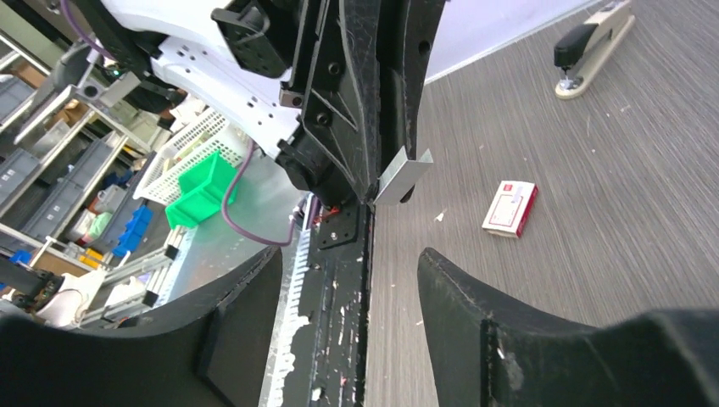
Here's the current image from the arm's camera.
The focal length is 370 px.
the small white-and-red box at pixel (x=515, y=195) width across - 4.2 cm
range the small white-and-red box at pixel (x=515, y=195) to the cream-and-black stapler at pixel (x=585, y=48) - 20.5 cm
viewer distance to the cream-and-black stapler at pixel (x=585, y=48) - 44.1 cm
